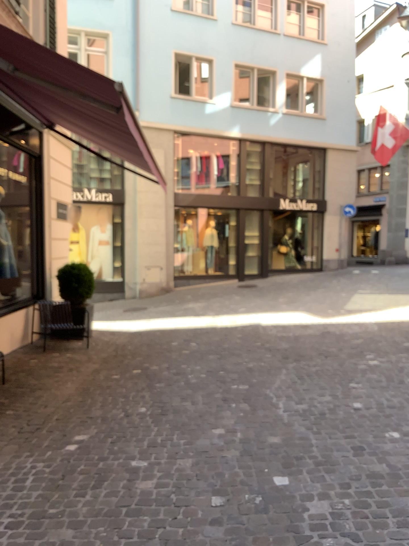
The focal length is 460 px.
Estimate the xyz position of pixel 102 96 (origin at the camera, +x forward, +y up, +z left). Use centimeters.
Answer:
(358, 137, 80)

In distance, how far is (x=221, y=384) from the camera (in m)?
4.77

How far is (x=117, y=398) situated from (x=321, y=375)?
2142mm

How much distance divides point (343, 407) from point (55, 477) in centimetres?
239

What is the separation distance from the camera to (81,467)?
10.1ft

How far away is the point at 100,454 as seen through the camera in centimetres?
327

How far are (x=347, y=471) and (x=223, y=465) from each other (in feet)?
2.54

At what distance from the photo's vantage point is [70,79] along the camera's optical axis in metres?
3.56

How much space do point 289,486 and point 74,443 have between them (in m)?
1.69

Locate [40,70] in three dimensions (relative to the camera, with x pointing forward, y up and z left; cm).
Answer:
(360, 158, 129)

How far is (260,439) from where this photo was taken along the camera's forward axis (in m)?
3.38

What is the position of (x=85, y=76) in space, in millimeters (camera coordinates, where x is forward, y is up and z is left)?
(3551, 1503, 929)

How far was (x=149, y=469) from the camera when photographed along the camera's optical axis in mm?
2998

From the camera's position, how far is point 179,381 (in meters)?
4.93

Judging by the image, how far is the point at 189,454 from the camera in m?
3.19

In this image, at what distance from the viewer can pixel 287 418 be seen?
12.4 ft
